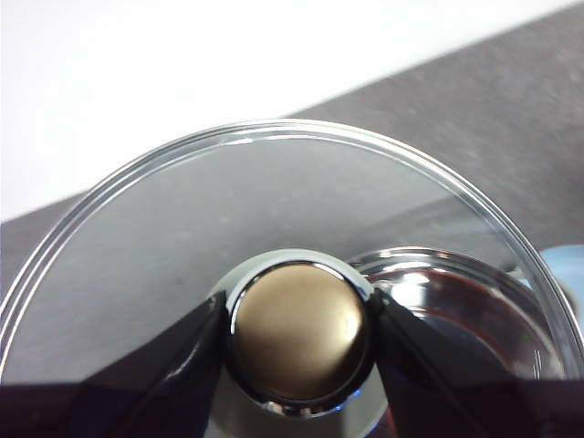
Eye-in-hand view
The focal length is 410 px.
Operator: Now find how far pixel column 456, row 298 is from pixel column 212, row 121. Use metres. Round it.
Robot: I get 0.55 m.
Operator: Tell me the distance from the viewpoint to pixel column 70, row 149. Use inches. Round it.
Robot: That's 28 in.
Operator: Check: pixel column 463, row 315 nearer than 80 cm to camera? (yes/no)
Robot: yes
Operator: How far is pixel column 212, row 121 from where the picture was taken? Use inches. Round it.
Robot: The camera is 30 in from pixel column 212, row 121.
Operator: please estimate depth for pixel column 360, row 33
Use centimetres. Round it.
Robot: 76 cm or so.
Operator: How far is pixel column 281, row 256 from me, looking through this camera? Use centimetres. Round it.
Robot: Somewhere near 12 cm.
